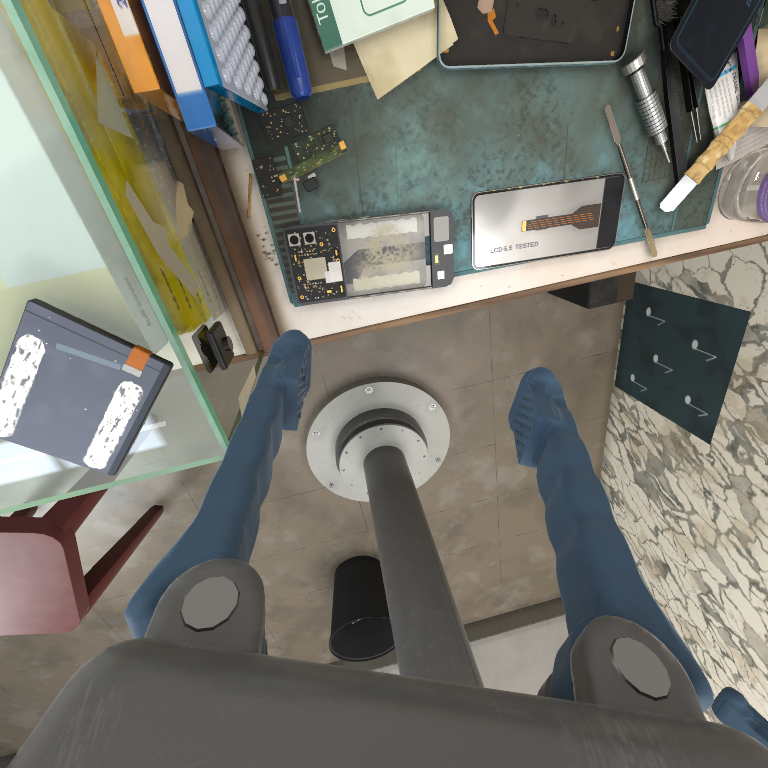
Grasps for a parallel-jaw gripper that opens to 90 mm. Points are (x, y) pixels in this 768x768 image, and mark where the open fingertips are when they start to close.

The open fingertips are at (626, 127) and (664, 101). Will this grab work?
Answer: Yes

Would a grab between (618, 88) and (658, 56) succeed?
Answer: No

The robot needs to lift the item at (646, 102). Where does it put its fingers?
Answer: [[629, 130], [663, 99]]

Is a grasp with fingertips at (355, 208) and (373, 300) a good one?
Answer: Yes

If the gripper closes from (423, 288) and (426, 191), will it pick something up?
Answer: No

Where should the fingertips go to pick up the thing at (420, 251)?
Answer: [[364, 302], [377, 207]]

